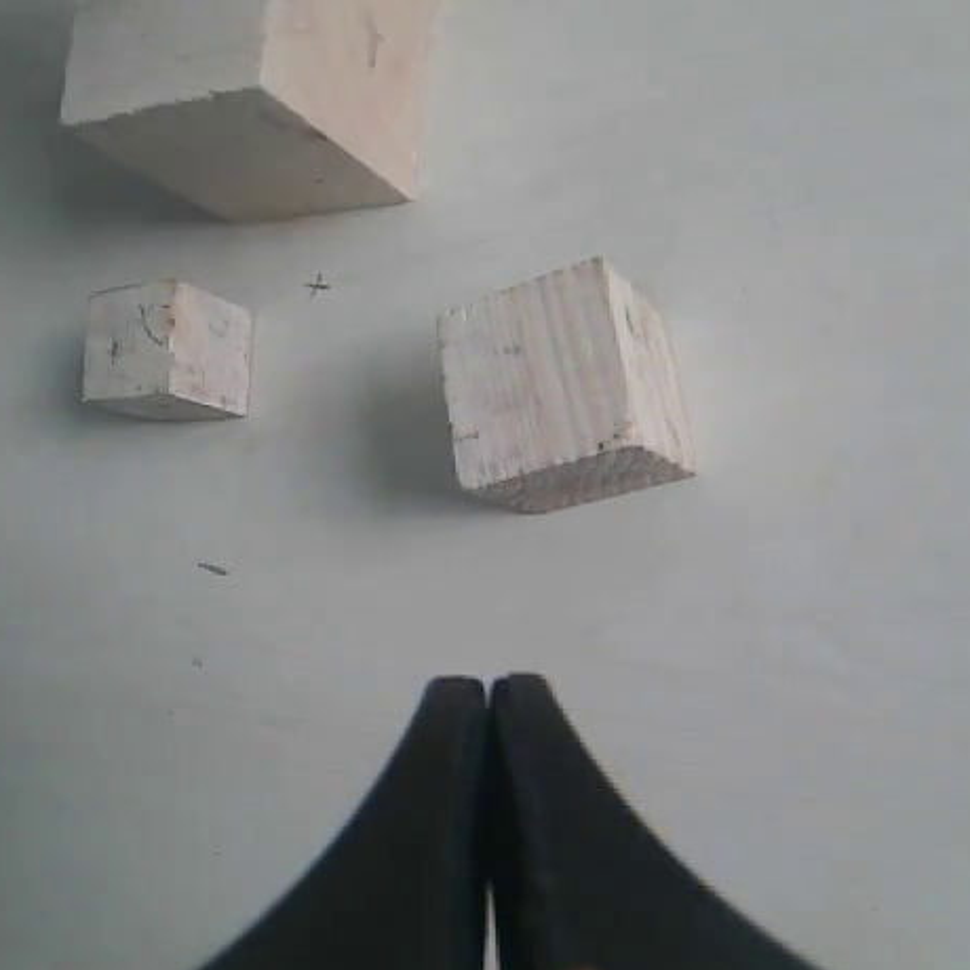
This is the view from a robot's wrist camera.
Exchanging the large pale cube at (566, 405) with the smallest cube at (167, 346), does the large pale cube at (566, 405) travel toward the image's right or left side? left
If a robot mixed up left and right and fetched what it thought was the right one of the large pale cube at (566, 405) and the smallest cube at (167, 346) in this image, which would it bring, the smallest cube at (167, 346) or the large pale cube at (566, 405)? the smallest cube
